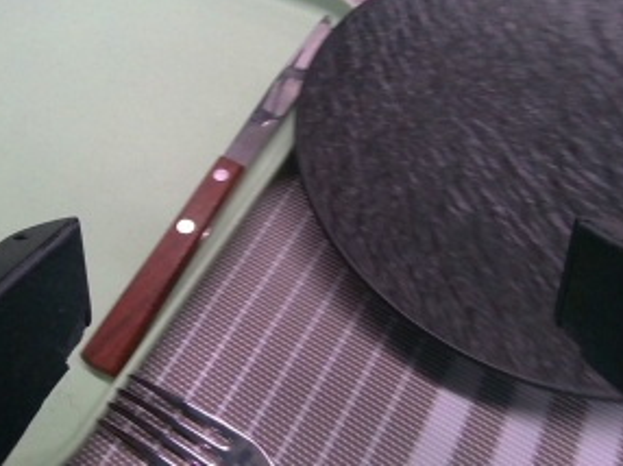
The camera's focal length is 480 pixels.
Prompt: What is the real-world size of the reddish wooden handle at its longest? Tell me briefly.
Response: In the real world, the longest dimension of the reddish wooden handle is about 10.1cm.

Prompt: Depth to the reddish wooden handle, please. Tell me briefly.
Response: Measured from the camera, the reddish wooden handle is 17.9cm away.

